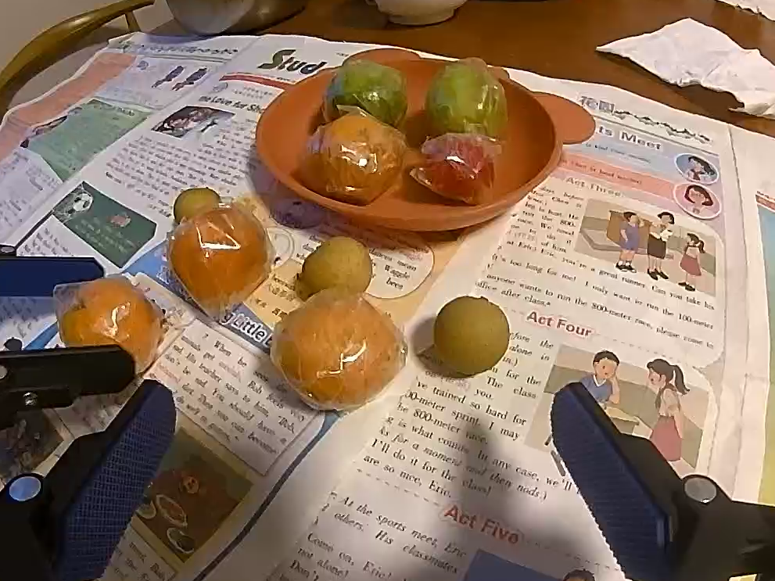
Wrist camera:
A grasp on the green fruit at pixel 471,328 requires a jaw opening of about twenty-five millimetres.
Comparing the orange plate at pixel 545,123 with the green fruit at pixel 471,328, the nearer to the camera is the green fruit.
